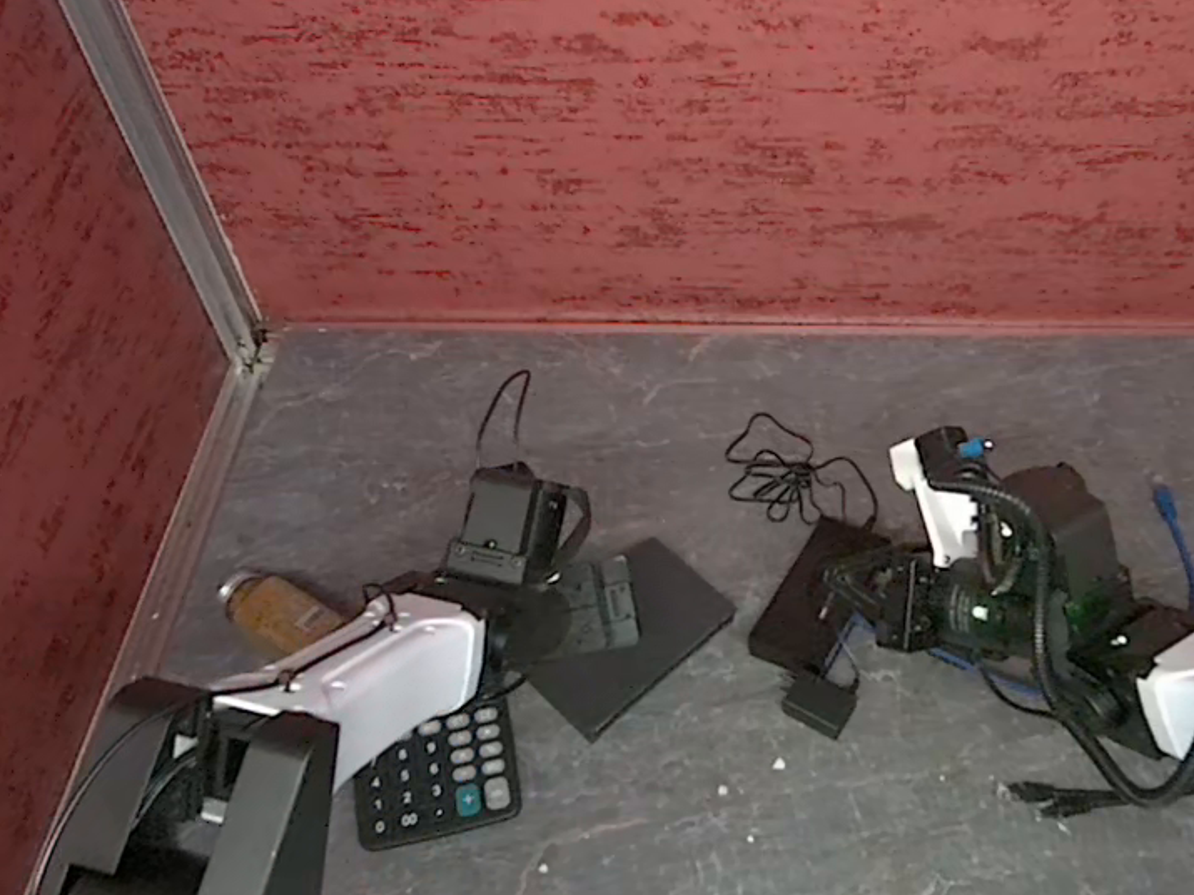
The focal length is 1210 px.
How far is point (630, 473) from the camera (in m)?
1.128
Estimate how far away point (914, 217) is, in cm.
116.1
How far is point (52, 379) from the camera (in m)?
0.947
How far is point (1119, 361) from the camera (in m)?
1.233
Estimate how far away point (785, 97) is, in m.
1.057
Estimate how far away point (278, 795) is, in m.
0.474
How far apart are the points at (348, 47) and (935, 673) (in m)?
0.720
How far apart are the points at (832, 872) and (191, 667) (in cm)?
55.3
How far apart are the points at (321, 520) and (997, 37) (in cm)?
72.5
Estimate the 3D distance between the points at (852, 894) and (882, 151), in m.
0.638
